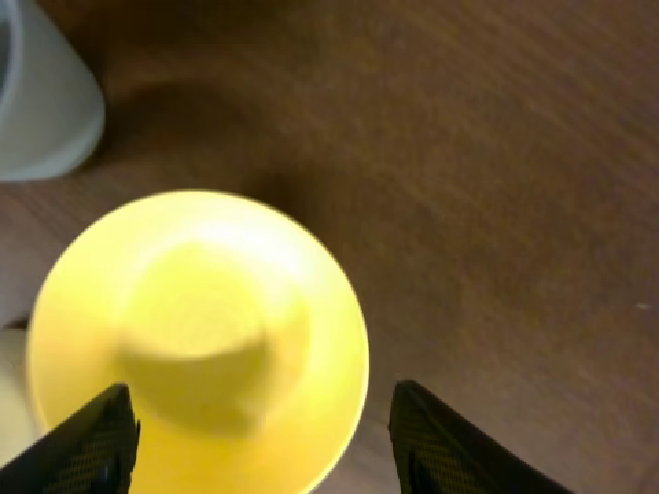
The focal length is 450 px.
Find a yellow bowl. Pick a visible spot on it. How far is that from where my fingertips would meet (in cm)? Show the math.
Where the fingertips would meet: pixel (263, 406), depth: about 9.5 cm
Yellow bowl: pixel (198, 308), depth: about 20.1 cm
Ahead = object depth - fingertip depth = 20.1 - 9.5 = 10.6 cm
Right of the fingertips: about -3.0 cm
Down from the fingertips: about -0.7 cm
Distance = sqrt(ahead^2 + right^2 + down^2) = sqrt(10.6^2 + (-3.0)^2 + (-0.7)^2) = 11.0 cm
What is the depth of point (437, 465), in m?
0.072
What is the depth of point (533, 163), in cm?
19.4
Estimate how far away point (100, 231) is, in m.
0.162
